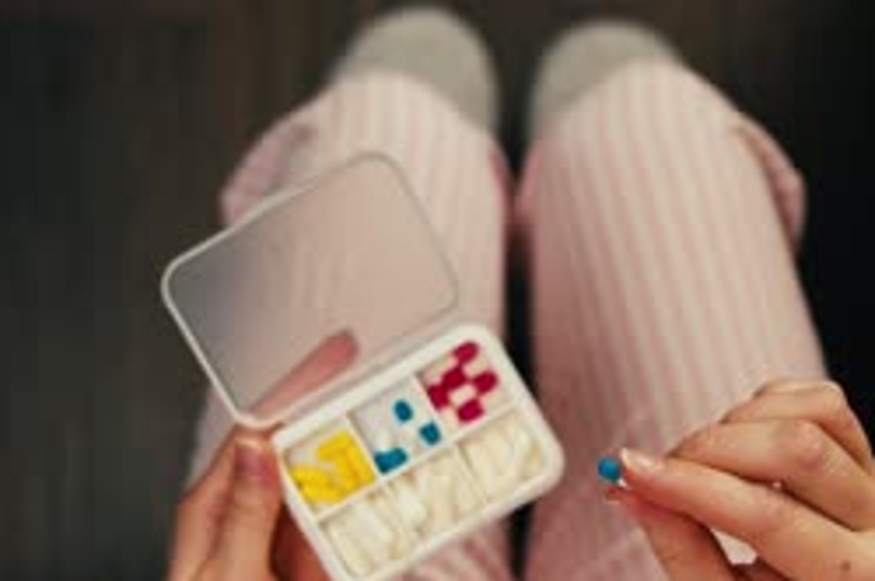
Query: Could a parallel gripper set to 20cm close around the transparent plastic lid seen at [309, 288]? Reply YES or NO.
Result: YES
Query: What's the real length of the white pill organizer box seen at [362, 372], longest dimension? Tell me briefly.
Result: 14.4cm, roughly.
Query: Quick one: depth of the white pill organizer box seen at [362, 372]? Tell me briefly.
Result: About 70.7cm.
